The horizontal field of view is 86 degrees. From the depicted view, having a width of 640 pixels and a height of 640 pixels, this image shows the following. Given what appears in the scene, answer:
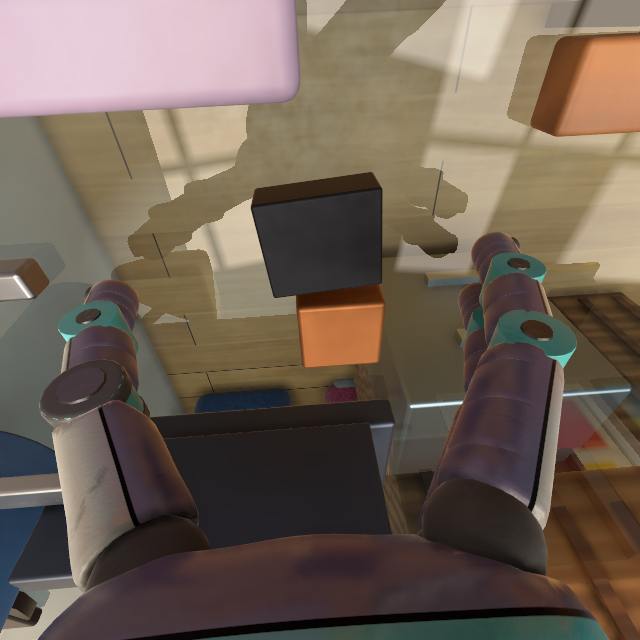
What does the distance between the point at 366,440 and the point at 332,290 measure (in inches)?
3.34

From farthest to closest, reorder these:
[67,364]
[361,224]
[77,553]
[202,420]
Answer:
1. [202,420]
2. [361,224]
3. [67,364]
4. [77,553]

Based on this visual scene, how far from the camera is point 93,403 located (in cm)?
7.1

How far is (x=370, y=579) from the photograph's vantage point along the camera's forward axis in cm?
3.7

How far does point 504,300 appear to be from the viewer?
8.2 cm

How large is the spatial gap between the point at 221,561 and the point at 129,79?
0.10 meters

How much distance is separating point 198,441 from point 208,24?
162mm

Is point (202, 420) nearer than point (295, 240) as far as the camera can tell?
No

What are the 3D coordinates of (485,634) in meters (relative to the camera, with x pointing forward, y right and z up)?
(0.032, 0.016, -0.030)

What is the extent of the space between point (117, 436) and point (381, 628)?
56 millimetres

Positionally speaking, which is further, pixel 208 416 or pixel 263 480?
pixel 208 416

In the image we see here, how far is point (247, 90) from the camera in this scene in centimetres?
8.6

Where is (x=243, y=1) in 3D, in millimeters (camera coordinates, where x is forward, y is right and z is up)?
(75, -17, 71)

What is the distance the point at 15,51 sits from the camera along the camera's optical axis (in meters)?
0.08

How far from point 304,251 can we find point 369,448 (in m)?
0.10

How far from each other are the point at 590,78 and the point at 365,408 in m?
0.16

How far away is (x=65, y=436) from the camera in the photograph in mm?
66

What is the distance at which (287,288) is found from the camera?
121 millimetres

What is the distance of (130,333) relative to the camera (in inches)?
4.05

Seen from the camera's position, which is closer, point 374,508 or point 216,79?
point 216,79

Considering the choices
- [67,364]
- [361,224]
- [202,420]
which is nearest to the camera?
[67,364]

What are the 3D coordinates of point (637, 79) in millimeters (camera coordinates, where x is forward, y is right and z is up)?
(87, 82, 62)

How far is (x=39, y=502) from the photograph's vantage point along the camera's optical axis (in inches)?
5.73
